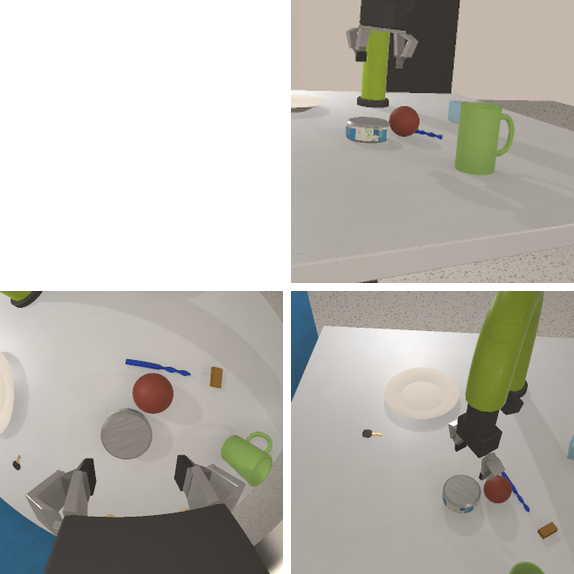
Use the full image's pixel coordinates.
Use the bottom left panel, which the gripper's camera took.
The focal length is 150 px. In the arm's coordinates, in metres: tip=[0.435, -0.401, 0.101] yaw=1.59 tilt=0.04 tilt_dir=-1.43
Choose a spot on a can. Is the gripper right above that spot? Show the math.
Can: at (126, 433)
Going straight down, the gripper lands at: (132, 431)
Gap right in the image ≈ -0.010 m
Gap up in the image ≈ -0.003 m
Image right, in the arm's axes = (cos(yaw), sin(yaw)) = (cos(1.59), sin(1.59)) = (-0.019, 1.000)
Image up, in the arm's axes = (-sin(yaw), cos(yaw)) = (-1.000, -0.019)
Move = gap right × image right + gap up × image up = -0.010 × (-0.019, 1.000) + (-0.003) × (-1.000, -0.019) = (0.003, -0.010) m
New position = tip + move = (0.435, -0.401) + (0.003, -0.010) = (0.438, -0.411) m
Length of the move = √(0.003² + (-0.010)²) = 0.010 m
Lined up (within 0.02 m)? 0.010 < 0.02, so yes
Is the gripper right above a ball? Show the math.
Ball: at (152, 393)
Going straight down, the gripper lands at: (132, 431)
Gap right in the image ≈ 0.026 m
Gap up in the image ≈ 0.062 m
Image right, in the arm's axes = (cos(yaw), sin(yaw)) = (cos(1.59), sin(1.59)) = (-0.019, 1.000)
Image up, in the arm's axes = (-sin(yaw), cos(yaw)) = (-1.000, -0.019)
Move = gap right × image right + gap up × image up = 0.026 × (-0.019, 1.000) + 0.062 × (-1.000, -0.019) = (-0.062, 0.025) m
New position = tip + move = (0.435, -0.401) + (-0.062, 0.025) = (0.373, -0.376) m
Length of the move = √((-0.062)² + 0.025²) = 0.067 m
Lined up (within 0.02 m)? 0.067 ≥ 0.02, so no
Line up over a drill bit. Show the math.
Drill bit: at (156, 367)
Going straight down, the gripper lands at: (132, 431)
Gap right in the image ≈ 0.042 m
Gap up in the image ≈ 0.104 m
Image right, in the arm's axes = (cos(yaw), sin(yaw)) = (cos(1.59), sin(1.59)) = (-0.019, 1.000)
Image up, in the arm's axes = (-sin(yaw), cos(yaw)) = (-1.000, -0.019)
Move = gap right × image right + gap up × image up = 0.042 × (-0.019, 1.000) + 0.104 × (-1.000, -0.019) = (-0.105, 0.040) m
New position = tip + move = (0.435, -0.401) + (-0.105, 0.040) = (0.330, -0.361) m
Length of the move = √((-0.105)² + 0.040²) = 0.112 m
Lined up before the move (within 0.02 m)? 0.112 ≥ 0.02, so no
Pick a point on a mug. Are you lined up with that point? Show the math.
Mug: at (248, 458)
Going straight down, the gripper lands at: (132, 431)
Gap right in the image ≈ 0.205 m
Gap up in the image ≈ -0.036 m
Image right, in the arm's axes = (cos(yaw), sin(yaw)) = (cos(1.59), sin(1.59)) = (-0.019, 1.000)
Image up, in the arm's axes = (-sin(yaw), cos(yaw)) = (-1.000, -0.019)
Move = gap right × image right + gap up × image up = 0.205 × (-0.019, 1.000) + (-0.036) × (-1.000, -0.019) = (0.032, 0.206) m
New position = tip + move = (0.435, -0.401) + (0.032, 0.206) = (0.467, -0.195) m
Length of the move = √(0.032² + 0.206²) = 0.208 m
Lined up (within 0.02 m)? 0.208 ≥ 0.02, so no
